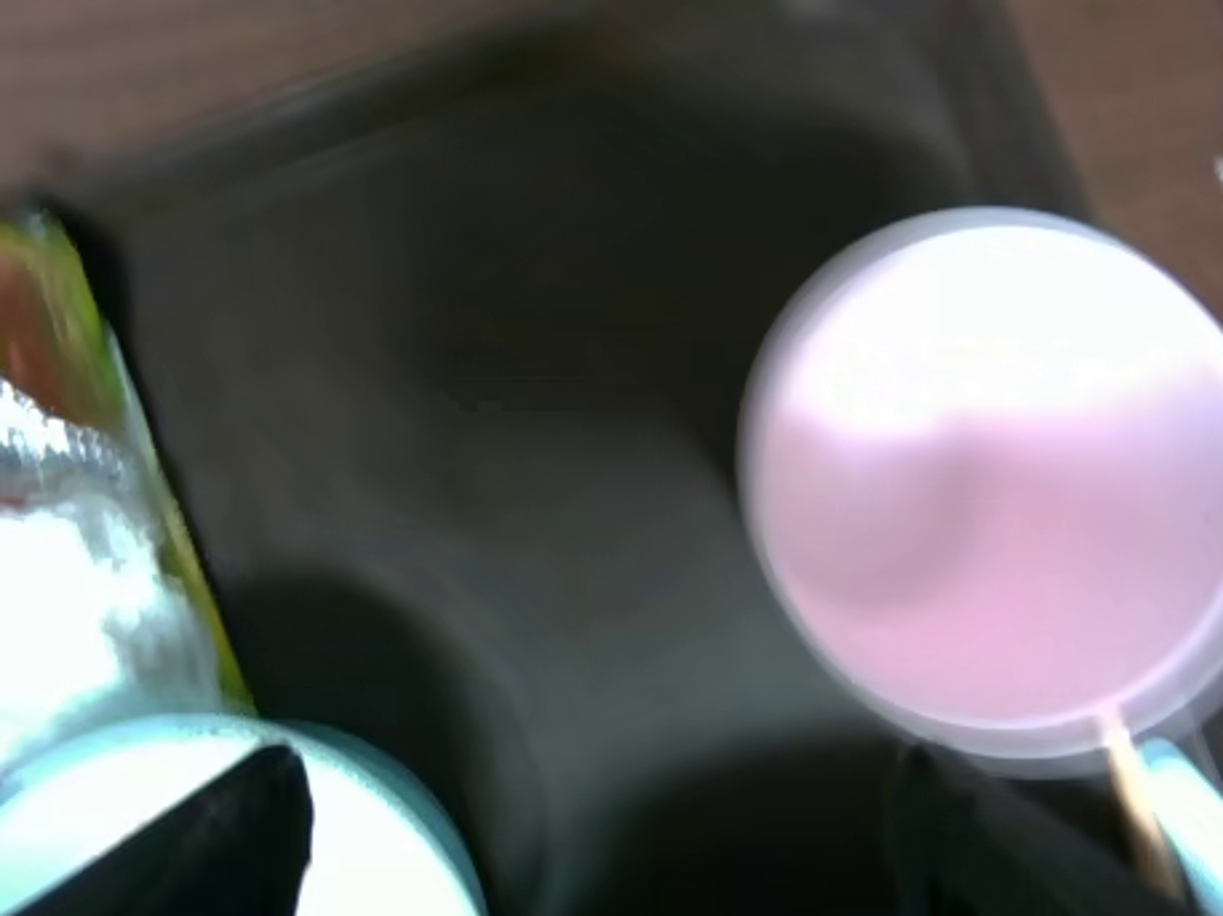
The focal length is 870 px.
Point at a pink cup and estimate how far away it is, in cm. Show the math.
Pixel: (1018, 498)
Opposite edges: (835, 670), (1200, 305)
Span in pixels = sqrt((1200 - 835)**2 + (670 - 305)**2) = 516 px
Actual span ~ 7.5 cm
Distance from the camera = focal length * actual span / span in pixels = 870 * 7.5 / 516 = 12.6 cm
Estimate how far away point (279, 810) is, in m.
0.089
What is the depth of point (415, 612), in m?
0.212
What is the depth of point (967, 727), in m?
0.125
